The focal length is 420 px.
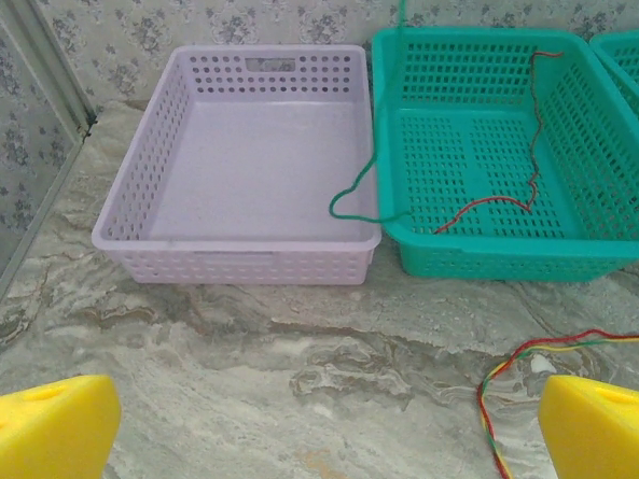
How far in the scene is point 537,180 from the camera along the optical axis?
20.13 inches

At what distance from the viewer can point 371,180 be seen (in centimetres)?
40.7

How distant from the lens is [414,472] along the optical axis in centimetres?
32.6

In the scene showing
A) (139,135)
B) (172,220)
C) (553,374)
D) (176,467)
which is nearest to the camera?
(176,467)

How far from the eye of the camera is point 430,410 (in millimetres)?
354

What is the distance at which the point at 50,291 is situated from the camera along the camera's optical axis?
43.3cm

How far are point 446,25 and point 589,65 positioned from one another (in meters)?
0.18

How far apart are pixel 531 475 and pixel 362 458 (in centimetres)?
13.1

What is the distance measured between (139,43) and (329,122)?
27.5cm

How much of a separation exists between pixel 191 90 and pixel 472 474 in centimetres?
56.2

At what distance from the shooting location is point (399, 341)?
15.42 inches

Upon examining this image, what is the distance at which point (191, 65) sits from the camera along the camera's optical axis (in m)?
0.57

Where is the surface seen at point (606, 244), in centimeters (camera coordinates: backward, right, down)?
(-32.5, 22.4, 0.4)

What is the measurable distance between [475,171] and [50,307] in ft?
1.63

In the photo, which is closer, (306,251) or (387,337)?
(306,251)

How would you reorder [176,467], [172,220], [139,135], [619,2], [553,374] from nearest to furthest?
[176,467] → [553,374] → [139,135] → [172,220] → [619,2]

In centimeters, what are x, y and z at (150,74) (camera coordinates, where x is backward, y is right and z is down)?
(-60.1, -24.1, -23.5)

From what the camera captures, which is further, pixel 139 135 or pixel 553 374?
pixel 139 135

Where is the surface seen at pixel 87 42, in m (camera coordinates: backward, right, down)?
(-0.565, -0.311, -0.265)

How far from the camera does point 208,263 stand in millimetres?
388

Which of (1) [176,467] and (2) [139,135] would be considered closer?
(1) [176,467]

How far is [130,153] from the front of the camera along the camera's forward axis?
433 millimetres

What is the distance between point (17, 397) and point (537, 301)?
1.421ft
